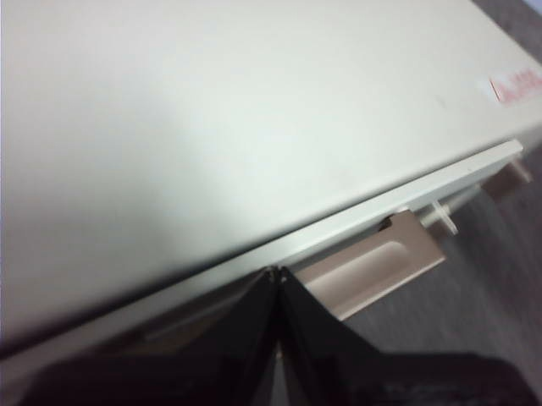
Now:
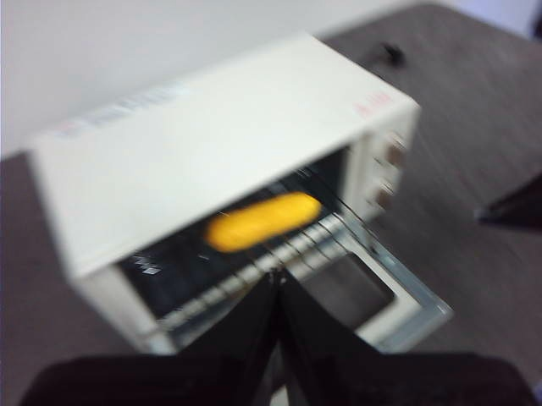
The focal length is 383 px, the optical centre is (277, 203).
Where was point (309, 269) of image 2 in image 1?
hidden
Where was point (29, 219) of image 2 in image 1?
out of view
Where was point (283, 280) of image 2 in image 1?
on the gripper
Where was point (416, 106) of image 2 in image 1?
out of view
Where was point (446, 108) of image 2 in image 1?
hidden
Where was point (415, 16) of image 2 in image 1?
out of view
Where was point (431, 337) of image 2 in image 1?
out of view
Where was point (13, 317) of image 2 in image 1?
out of view
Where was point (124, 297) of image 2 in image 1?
out of view
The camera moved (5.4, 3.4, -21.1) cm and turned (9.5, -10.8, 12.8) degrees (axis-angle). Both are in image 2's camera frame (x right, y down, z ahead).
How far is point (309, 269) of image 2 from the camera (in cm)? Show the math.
In image 1: hidden, so can't triangulate
Estimated depth ≈ 50.0 cm
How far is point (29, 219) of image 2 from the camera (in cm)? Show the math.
In image 1: out of view, so can't triangulate
Estimated depth ≈ 59.6 cm
